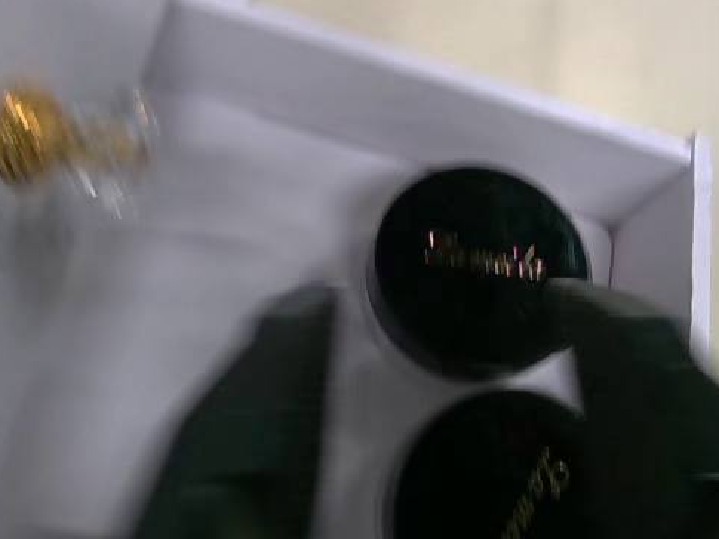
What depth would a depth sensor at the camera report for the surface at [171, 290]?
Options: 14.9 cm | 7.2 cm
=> 14.9 cm
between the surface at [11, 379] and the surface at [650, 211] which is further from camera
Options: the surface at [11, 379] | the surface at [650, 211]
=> the surface at [650, 211]
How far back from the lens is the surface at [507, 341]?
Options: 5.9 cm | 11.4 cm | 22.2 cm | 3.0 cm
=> 11.4 cm
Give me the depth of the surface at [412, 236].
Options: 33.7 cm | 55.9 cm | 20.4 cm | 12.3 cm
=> 12.3 cm
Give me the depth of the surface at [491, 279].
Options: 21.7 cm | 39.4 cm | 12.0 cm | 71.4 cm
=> 12.0 cm
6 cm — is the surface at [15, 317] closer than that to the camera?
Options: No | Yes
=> No
